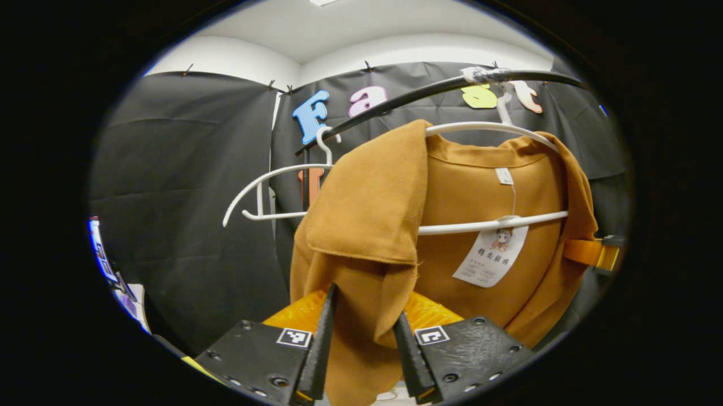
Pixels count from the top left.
distance from camera to the mustard-brown collared cloth jacket at column 480, row 197, in centimeters?
=> 12.7
distance from camera to the black curved metal rail at column 429, row 90, in centimeters?
=> 15.9
distance from camera to the spot at column 338, row 252, in centimeters?
=> 9.7
distance from camera to the spot at column 269, row 265, in centimeters?
=> 79.3
distance from camera to the spot at column 378, row 185, in centimeters?
=> 10.7
distance from camera to the spot at column 247, row 253, in centimeters?
=> 71.4
What's the depth to the spot at column 344, row 184, in centimeters?
=> 11.6
